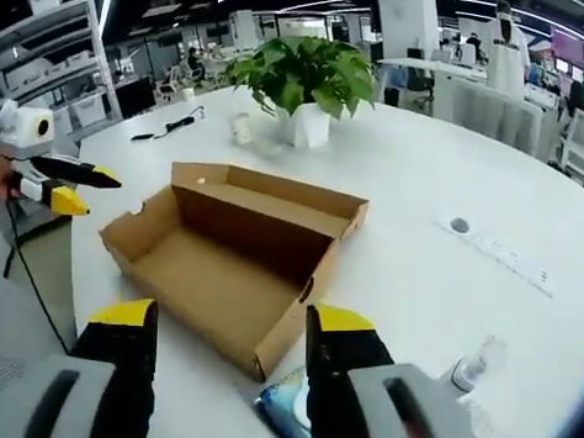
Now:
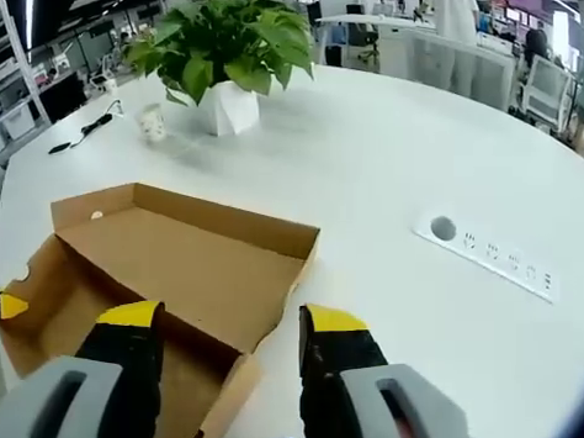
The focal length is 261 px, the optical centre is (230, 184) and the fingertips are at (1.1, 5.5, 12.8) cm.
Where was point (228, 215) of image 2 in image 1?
[299, 188]
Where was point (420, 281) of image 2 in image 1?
[439, 255]
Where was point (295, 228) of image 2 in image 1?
[348, 199]
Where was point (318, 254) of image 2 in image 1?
[365, 221]
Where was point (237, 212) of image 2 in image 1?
[305, 186]
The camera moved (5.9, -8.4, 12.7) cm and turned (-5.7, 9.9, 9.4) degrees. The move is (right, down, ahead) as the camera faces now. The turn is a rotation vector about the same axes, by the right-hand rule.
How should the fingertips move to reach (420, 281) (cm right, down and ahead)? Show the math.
In image 1: (439, 255)
Lens distortion: too large to triangulate
Estimated depth ≈ 21.8 cm
Right of the camera ≈ 21.1 cm
Down from the camera ≈ 10.8 cm
From the fingertips = (right, down, depth) - fingertips = (21.1, 10.8, 21.8) - (1.1, 5.5, 12.8) = (20.0, 5.3, 9.0) cm
Is that point where the fingertips would close? no
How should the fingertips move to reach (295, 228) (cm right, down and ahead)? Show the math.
In image 1: (348, 199)
Lens distortion: small
With the camera's turn undone = (348, 199) rotated by (5.7, -9.9, -9.4) degrees = (296, 158)
Parallax in y = 158 - 228 = -70 px
Pixels from centre = 158 - 184 = -26 px
Depth = (focal length · move down - pixels from centre · move ahead) / parallax = (261 · (-8.4) - (-26) · 12.7) / (-70) = (-2192.4 - (-330.2)) / (-70) = -1862.2 / (-70) = 26.6 cm
Right of the camera ≈ 6.8 cm
Down from the camera ≈ 4.6 cm
From the fingertips = (right, down, depth) - fingertips = (6.8, 4.6, 26.6) - (1.1, 5.5, 12.8) = (5.7, -0.9, 13.8) cm
Is that point where the fingertips would close? no
